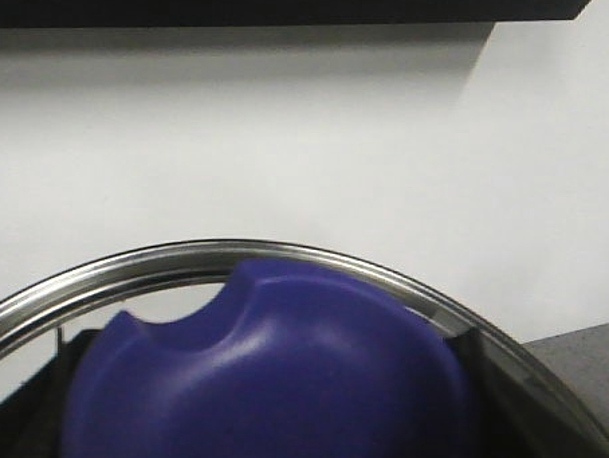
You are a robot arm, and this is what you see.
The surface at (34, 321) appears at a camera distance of 19.0 centimetres.
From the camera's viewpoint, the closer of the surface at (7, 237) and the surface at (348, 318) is the surface at (348, 318).
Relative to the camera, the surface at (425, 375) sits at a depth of 10.2 centimetres.
